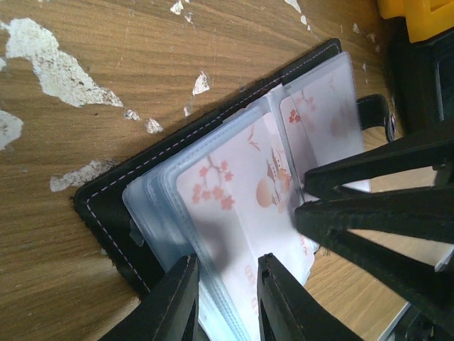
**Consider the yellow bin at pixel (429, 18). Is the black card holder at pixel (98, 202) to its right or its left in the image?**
left

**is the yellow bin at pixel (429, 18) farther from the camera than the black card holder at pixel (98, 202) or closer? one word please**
farther

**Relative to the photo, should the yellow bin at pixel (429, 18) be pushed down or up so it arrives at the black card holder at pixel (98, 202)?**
down

